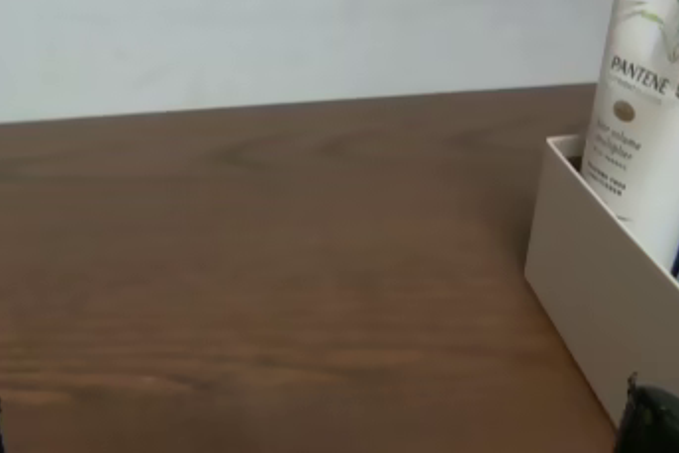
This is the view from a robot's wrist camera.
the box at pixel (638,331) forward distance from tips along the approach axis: 13.8 cm
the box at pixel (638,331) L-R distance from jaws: right: 13.9 cm
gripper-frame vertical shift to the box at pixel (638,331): down: 9.0 cm
